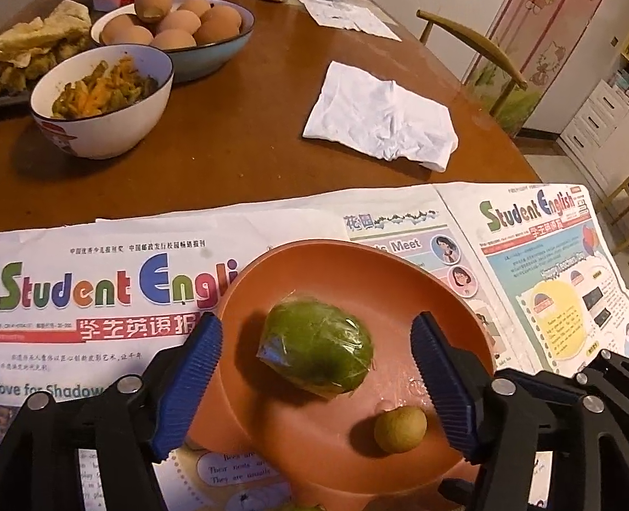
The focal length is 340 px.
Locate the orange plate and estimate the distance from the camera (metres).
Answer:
(250,292), 0.170 metres

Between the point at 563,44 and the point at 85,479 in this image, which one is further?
the point at 563,44

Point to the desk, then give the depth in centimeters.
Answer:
(233,133), 26.4 centimeters

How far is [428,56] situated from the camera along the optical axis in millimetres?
504

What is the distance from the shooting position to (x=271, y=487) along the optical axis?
0.446ft

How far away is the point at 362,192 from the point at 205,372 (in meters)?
0.193

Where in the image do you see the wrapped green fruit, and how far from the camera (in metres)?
[315, 345], 0.143 metres

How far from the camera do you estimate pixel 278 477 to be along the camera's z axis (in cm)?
14.0

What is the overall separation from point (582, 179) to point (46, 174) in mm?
3292

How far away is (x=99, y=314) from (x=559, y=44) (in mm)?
2376

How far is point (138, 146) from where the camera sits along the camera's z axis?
0.232 meters

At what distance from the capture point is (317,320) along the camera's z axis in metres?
0.148

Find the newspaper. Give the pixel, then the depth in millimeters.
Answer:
(96, 292), 160 millimeters

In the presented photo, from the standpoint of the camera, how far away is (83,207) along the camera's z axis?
0.192 meters

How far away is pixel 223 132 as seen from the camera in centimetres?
26.1

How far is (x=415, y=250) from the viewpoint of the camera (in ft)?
0.790

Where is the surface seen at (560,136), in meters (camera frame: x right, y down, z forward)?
(2.253, -1.046, 2.355)

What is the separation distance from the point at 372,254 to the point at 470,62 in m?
1.707

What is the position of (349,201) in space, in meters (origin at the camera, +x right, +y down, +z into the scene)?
(0.026, -0.040, 0.248)

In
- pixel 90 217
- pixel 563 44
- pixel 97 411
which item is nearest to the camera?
pixel 97 411

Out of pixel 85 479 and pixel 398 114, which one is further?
pixel 398 114
